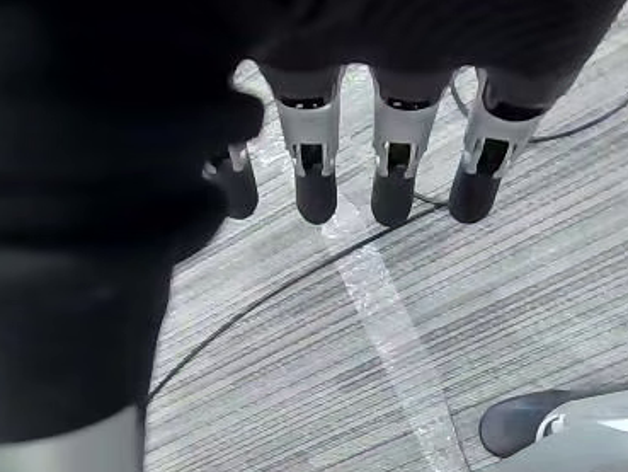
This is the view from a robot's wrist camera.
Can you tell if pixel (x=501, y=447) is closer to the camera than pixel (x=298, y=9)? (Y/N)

N

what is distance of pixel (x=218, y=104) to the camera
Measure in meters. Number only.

0.059

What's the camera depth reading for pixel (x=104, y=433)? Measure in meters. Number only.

0.060

